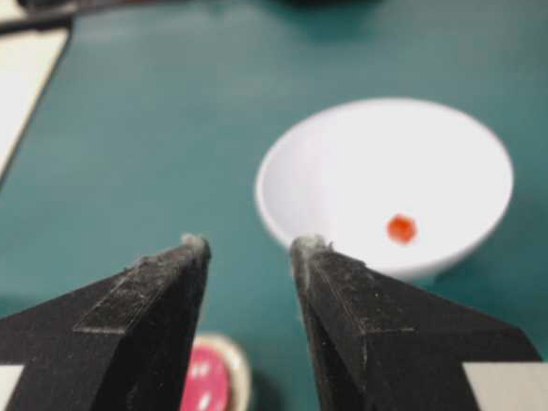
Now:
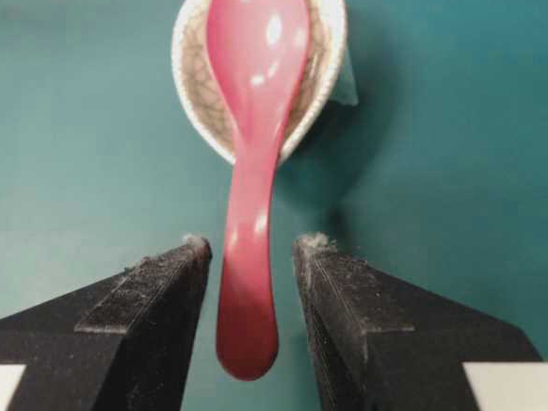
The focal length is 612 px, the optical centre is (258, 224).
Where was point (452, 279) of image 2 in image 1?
out of view
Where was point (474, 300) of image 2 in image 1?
out of view
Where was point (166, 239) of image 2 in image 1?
out of view
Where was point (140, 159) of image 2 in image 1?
out of view
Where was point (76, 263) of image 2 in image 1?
out of view
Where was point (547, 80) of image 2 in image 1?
out of view
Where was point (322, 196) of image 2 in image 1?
out of view
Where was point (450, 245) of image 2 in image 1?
out of view
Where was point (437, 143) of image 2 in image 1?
out of view
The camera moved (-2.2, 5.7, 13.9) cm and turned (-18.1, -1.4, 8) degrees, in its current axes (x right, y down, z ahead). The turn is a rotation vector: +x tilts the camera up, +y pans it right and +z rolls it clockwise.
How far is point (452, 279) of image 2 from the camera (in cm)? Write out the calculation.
Match in image 1: out of view, so can't triangulate
Estimated depth ~ 18.8 cm
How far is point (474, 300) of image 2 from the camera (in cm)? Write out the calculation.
Match in image 1: out of view, so can't triangulate
Estimated depth ~ 18.3 cm
